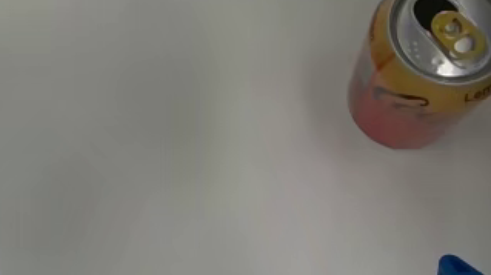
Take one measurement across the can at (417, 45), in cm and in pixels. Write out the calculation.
Actual size ≈ 6.3 cm
Edges: (382, 2), (469, 109)
Apparent size = √((469 - 382)² + (109 - 2)²) = 138 px
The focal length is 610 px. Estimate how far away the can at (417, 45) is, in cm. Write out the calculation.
Distance from the camera = focal length · actual size / apparent size = 610 · 6.3 / 138 = 27.8 cm
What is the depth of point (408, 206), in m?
0.360
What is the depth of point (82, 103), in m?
0.401
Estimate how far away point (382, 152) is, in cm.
37.1
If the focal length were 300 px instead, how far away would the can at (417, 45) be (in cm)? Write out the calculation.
Distance from the camera = focal length · actual size / apparent size = 300 · 6.3 / 138 = 13.7 cm
